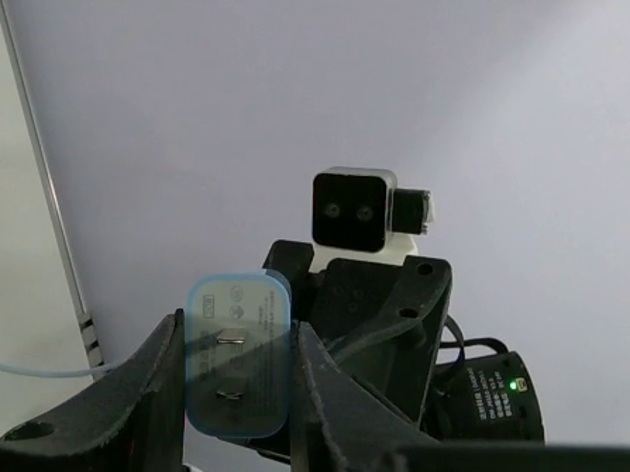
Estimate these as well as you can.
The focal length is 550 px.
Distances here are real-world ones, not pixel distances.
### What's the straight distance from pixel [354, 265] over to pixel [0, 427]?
387 mm

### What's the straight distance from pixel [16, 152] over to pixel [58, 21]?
211 mm

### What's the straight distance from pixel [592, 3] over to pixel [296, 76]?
345 mm

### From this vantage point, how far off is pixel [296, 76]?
686 mm

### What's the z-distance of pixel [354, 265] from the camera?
275 mm

